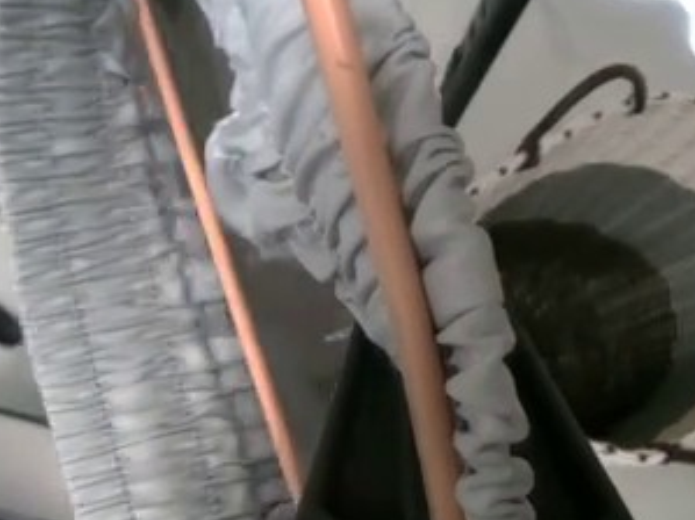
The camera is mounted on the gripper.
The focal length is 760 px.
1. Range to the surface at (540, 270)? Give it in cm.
110.8 cm
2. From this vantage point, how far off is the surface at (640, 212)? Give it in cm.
96.3 cm
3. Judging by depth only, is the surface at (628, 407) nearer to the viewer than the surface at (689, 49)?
yes
